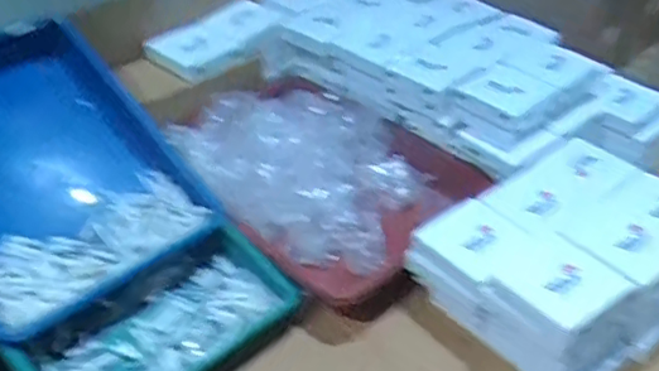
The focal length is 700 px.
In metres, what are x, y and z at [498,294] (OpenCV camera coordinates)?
(0.143, 0.093, 0.595)

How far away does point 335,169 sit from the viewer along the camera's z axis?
0.792 meters

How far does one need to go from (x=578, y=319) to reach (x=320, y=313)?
0.795 feet

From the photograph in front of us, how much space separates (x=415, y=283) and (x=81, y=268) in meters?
0.319

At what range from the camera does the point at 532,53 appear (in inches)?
32.95

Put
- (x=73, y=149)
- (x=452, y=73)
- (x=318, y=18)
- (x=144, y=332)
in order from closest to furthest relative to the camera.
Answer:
(x=144, y=332) → (x=73, y=149) → (x=452, y=73) → (x=318, y=18)

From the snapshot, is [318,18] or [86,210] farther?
[318,18]

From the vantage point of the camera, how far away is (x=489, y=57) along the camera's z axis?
0.811m

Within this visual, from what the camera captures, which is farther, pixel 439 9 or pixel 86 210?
pixel 439 9

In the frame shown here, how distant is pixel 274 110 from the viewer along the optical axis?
826 mm

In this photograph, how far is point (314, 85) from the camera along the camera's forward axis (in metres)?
0.923

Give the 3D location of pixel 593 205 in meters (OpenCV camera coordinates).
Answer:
(0.248, 0.018, 0.657)

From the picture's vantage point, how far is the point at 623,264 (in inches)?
23.60

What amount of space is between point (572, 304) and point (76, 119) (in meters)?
0.519

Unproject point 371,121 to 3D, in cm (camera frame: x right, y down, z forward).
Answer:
(4.9, -7.4, 81.9)

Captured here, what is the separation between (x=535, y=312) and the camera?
0.570 meters

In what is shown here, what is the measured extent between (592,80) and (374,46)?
26.4cm

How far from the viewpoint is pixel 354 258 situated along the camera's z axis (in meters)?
0.728

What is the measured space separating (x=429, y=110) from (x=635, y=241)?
0.891ft

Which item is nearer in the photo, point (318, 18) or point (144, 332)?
point (144, 332)

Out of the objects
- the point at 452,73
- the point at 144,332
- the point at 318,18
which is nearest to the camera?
the point at 144,332

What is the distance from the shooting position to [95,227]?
67.7cm

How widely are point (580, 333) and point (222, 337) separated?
1.014 ft
